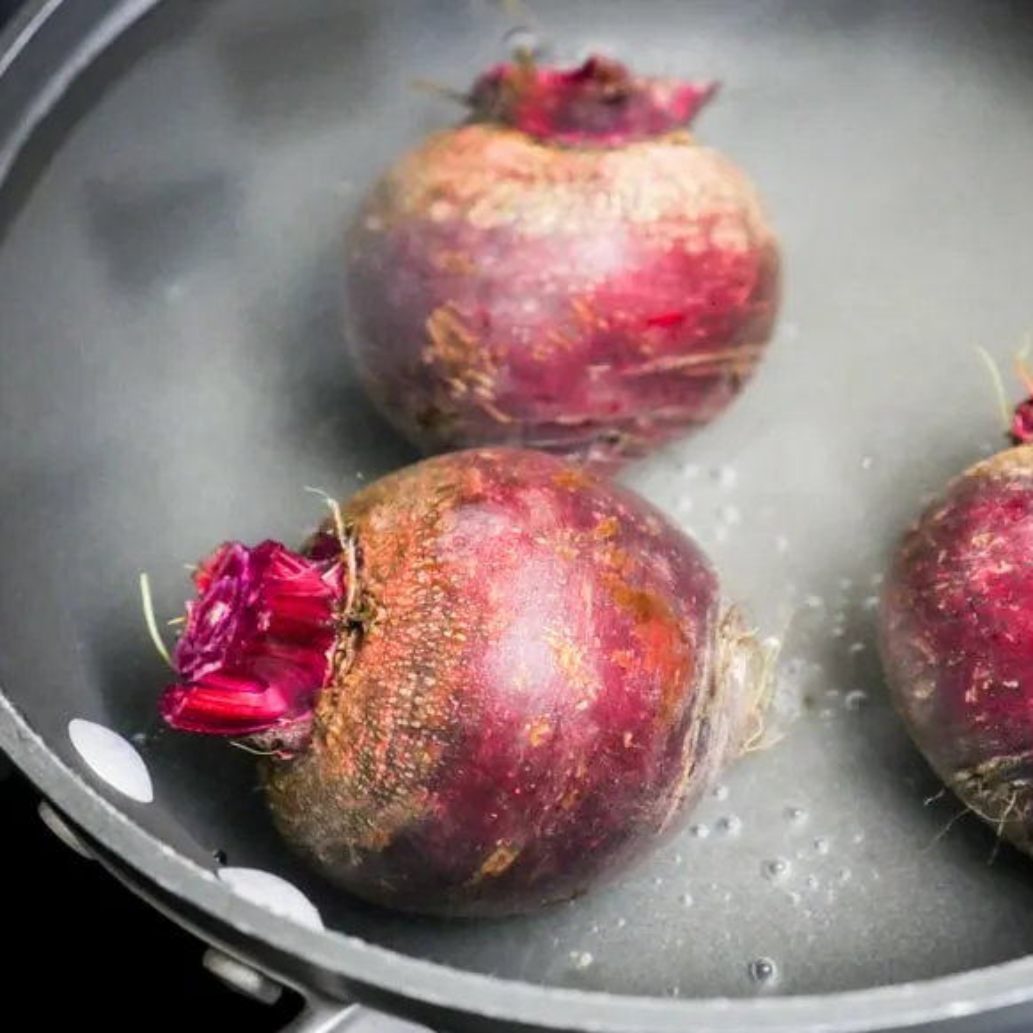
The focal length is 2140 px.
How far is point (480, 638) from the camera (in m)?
0.339
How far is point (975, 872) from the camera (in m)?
0.390
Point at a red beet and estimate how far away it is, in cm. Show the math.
Position in the image: (476, 684)
Edges: (162, 700), (769, 678)
Span in pixels = √((769 − 162)² + (700 − 678)²) = 607 px
Real span ≈ 9.8 cm
Distance from the camera = focal length × real span / span in pixels = 2140 × 9.8 / 607 = 34.6 cm
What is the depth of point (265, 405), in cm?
44.9
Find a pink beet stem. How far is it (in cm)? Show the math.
Position in the image: (586, 102)
Edges: (471, 96), (703, 107)
Span in pixels = √((703 − 471)² + (107 − 96)²) = 232 px
Real span ≈ 4.4 cm
Distance from the camera = focal length × real span / span in pixels = 2140 × 4.4 / 232 = 40.6 cm
